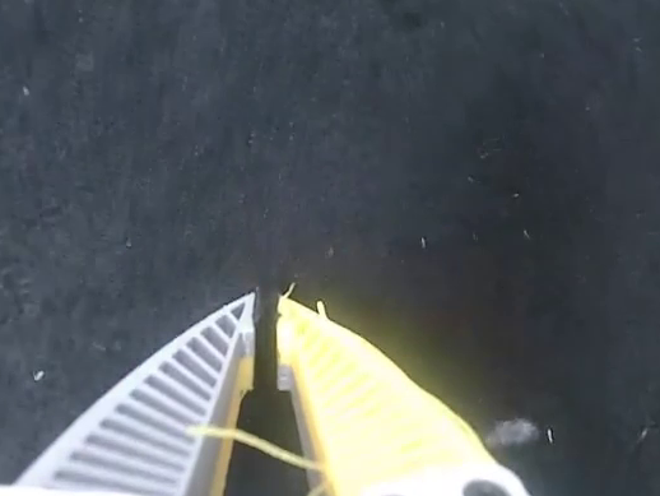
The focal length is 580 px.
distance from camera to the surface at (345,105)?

about 5.6 in

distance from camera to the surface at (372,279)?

about 5.6 in

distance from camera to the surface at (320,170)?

about 5.5 in

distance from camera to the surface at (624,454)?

about 6.0 in

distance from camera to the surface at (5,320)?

about 4.9 in

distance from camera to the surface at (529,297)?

about 5.9 in

